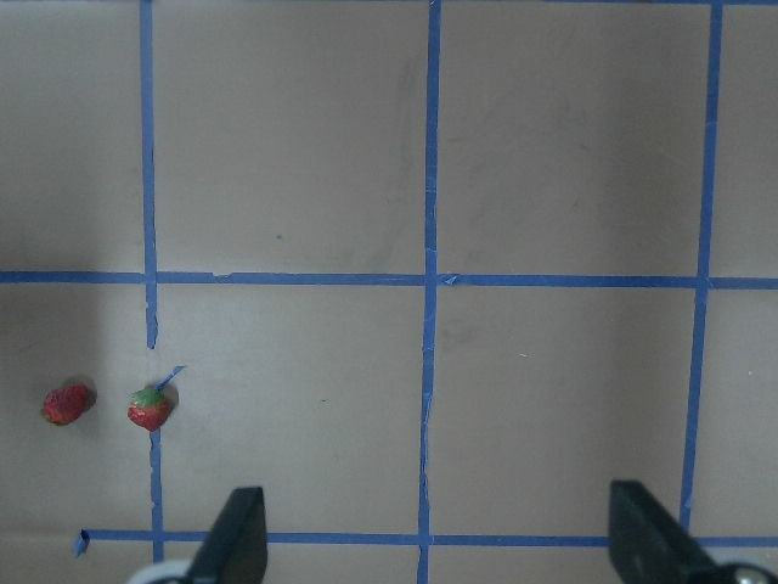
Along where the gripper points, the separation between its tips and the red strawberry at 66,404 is 309 millimeters.
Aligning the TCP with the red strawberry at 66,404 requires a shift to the left.
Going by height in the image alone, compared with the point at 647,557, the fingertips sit higher.
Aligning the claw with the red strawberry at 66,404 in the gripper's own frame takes 291 millimeters to the left and 69 millimeters down.
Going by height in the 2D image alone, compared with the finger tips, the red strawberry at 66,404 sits higher.
